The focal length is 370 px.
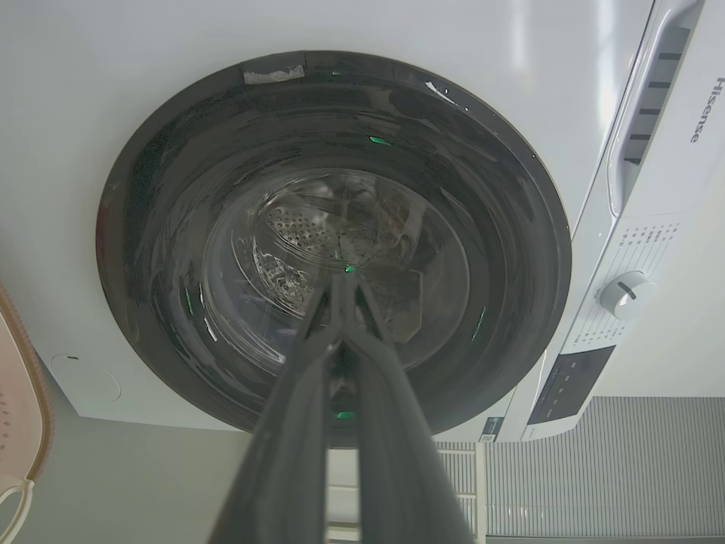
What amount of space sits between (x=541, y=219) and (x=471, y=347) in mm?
178

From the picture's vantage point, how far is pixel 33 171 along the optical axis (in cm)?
37.0

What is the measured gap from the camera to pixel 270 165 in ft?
1.14

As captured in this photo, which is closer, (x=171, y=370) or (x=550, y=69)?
(x=550, y=69)

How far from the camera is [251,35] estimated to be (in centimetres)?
29.0

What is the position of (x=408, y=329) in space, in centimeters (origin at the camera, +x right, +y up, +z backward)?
(6.0, -7.5, -49.4)

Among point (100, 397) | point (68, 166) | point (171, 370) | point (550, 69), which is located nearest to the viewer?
point (550, 69)

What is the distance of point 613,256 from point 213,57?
460 millimetres

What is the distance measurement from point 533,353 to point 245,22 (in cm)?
44.5

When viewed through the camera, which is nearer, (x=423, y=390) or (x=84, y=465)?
(x=423, y=390)

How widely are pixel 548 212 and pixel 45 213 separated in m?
0.54

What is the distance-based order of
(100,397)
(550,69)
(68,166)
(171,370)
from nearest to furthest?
(550,69) < (68,166) < (171,370) < (100,397)

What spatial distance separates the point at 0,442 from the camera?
0.41m

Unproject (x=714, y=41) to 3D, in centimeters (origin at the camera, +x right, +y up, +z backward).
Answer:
(29.7, 19.3, -29.5)

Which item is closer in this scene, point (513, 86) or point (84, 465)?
point (513, 86)

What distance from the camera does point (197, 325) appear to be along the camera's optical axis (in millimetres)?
451

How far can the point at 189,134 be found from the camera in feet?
1.03

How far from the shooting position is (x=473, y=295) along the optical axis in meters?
0.42

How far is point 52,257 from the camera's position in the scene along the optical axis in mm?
435

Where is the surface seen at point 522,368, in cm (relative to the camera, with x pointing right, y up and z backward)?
(19.2, -11.6, -45.3)

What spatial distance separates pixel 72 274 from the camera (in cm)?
44.8

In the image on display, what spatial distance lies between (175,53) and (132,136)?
8.1cm

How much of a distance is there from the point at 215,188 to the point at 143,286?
0.497 ft
